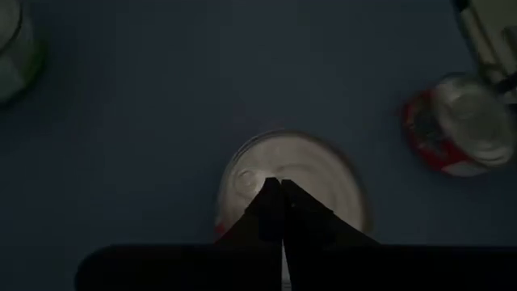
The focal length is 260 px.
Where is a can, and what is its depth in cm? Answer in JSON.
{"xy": [458, 125], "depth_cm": 20.3}
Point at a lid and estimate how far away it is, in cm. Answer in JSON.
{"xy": [472, 115], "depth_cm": 21.1}
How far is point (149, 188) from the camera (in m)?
0.154
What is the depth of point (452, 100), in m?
0.212
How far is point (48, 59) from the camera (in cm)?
16.6
